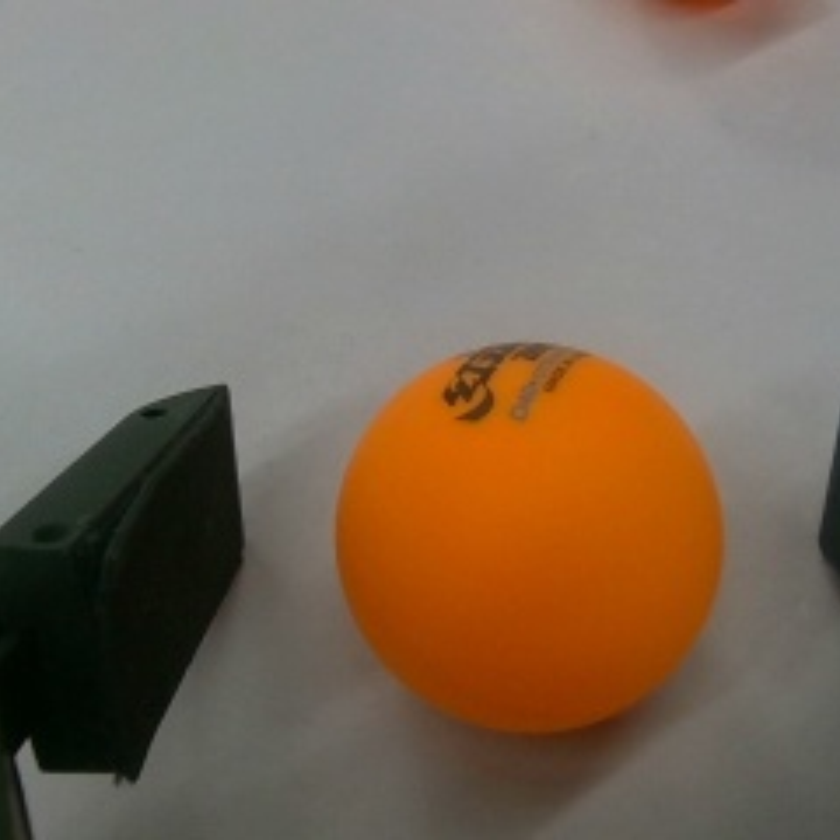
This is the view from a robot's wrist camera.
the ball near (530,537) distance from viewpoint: 6 cm
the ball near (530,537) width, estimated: 4 cm
